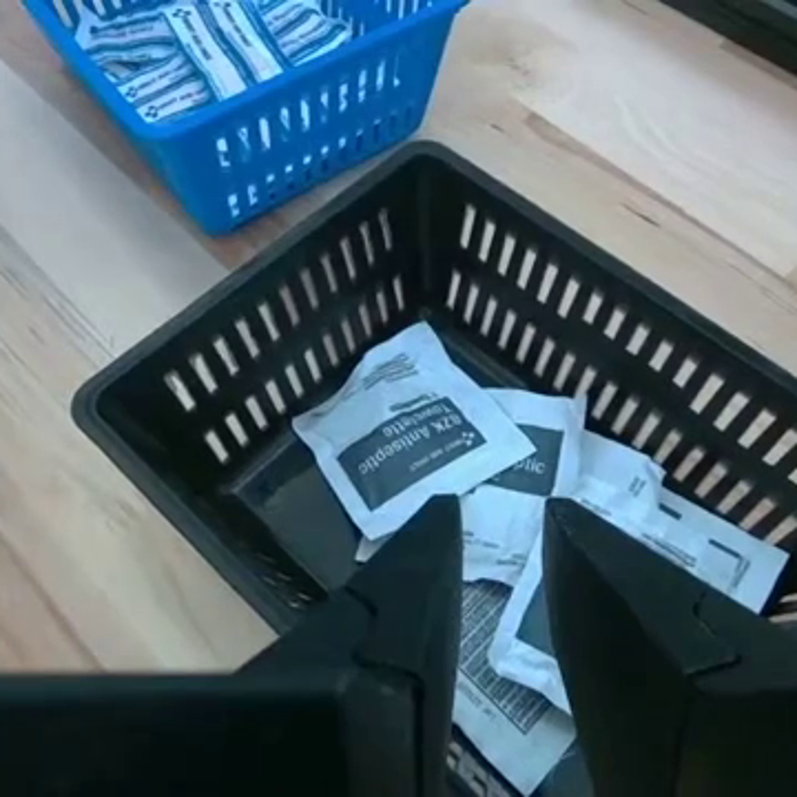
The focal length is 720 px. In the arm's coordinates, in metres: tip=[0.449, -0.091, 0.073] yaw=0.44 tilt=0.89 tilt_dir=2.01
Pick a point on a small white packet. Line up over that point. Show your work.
Small white packet: at (505, 508)
Going straight down, the gripper lands at: (477, 630)
Gap right in the picture ~ 0.007 m
Gap up in the picture ~ 0.030 m
Picture right, in the arm's axes = (cos(yaw), sin(yaw)) = (cos(0.44), sin(0.44)) = (0.905, 0.426)
Picture up, in the arm's axes = (-sin(yaw), cos(yaw)) = (-0.426, 0.905)
Move = gap right * picture right + gap up * picture up = 0.007 * (0.905, 0.426) + 0.030 * (-0.426, 0.905) = (-0.006, 0.030) m
Goal = tip + move = (0.449, -0.091) + (-0.006, 0.030) = (0.443, -0.061) m
Length of the move = sqrt((-0.006)**2 + 0.030**2) = 0.031 m
Lined up before the move (within 0.02 m)? 0.031 >= 0.02, so no
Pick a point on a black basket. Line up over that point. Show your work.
Black basket: at (430, 246)
Going straight down, the gripper lands at: (477, 630)
Gap right in the picture ~ -0.012 m
Gap up in the picture ~ 0.102 m
Picture right, in the arm's axes = (cos(yaw), sin(yaw)) = (cos(0.44), sin(0.44)) = (0.905, 0.426)
Picture up, in the arm's axes = (-sin(yaw), cos(yaw)) = (-0.426, 0.905)
Move = gap right * picture right + gap up * picture up = -0.012 * (0.905, 0.426) + 0.102 * (-0.426, 0.905) = (-0.054, 0.087) m
Goal = tip + move = (0.449, -0.091) + (-0.054, 0.087) = (0.395, -0.004) m
Length of the move = sqrt((-0.054)**2 + 0.087**2) = 0.102 m
Lined up before the move (within 0.02 m)? 0.102 >= 0.02, so no
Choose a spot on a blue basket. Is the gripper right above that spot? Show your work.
Blue basket: at (273, 140)
Going straight down, the gripper lands at: (477, 630)
Gap right in the picture ~ -0.059 m
Gap up in the picture ~ 0.136 m
Picture right, in the arm's axes = (cos(yaw), sin(yaw)) = (cos(0.44), sin(0.44)) = (0.905, 0.426)
Picture up, in the arm's axes = (-sin(yaw), cos(yaw)) = (-0.426, 0.905)
Move = gap right * picture right + gap up * picture up = -0.059 * (0.905, 0.426) + 0.136 * (-0.426, 0.905) = (-0.111, 0.098) m
Goal = tip + move = (0.449, -0.091) + (-0.111, 0.098) = (0.338, 0.007) m
Length of the move = sqrt((-0.111)**2 + 0.098**2) = 0.148 m
Lined up (within 0.02 m)? 0.148 >= 0.02, so no
